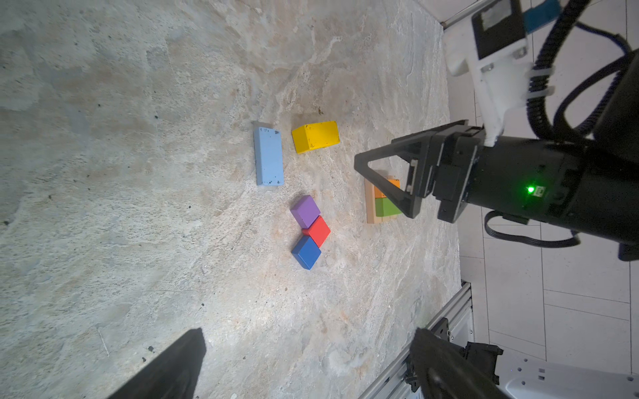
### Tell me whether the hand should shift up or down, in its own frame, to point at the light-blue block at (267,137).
up

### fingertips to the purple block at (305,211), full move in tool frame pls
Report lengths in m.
left: 0.001 / down: 0.041 / forward: 0.198

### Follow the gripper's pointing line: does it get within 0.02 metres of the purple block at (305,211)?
no

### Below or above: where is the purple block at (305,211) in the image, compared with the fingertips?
above

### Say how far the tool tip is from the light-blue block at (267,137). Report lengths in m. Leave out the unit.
0.213

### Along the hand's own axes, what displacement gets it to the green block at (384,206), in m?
right: 0.134 / down: 0.074 / forward: 0.280

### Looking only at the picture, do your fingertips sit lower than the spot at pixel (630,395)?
no

